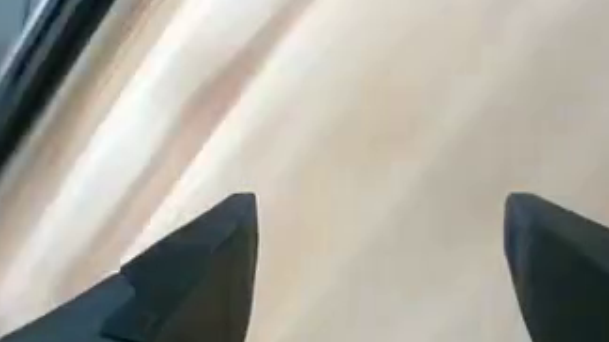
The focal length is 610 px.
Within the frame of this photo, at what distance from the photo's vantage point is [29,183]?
34.7 cm

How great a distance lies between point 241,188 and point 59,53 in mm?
134

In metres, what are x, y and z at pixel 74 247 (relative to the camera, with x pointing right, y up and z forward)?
(-0.121, -0.039, 0.331)

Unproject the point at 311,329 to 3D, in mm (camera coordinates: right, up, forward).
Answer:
(3, -68, 268)

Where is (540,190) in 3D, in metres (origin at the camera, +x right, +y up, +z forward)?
(0.089, -0.007, 0.226)

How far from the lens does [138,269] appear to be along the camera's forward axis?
7.5cm

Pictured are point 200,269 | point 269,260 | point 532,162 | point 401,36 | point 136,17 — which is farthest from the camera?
point 136,17

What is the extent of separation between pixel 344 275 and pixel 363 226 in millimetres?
22

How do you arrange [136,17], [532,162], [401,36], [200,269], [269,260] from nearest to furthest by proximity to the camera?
[200,269], [532,162], [401,36], [269,260], [136,17]

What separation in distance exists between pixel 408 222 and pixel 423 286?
0.026 meters

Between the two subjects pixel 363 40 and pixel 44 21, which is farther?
pixel 44 21

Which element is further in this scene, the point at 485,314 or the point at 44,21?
the point at 44,21

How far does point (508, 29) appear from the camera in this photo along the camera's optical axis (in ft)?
0.762

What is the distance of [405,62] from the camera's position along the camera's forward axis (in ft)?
0.823

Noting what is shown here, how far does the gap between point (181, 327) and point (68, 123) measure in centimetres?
29.4

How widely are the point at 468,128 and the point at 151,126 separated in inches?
6.27

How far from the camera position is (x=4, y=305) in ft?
1.157

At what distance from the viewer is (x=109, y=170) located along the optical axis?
0.322 metres

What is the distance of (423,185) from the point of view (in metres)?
0.247

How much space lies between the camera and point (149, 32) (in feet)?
1.025

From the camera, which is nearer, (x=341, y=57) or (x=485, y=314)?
(x=485, y=314)

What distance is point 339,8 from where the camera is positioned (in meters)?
0.265
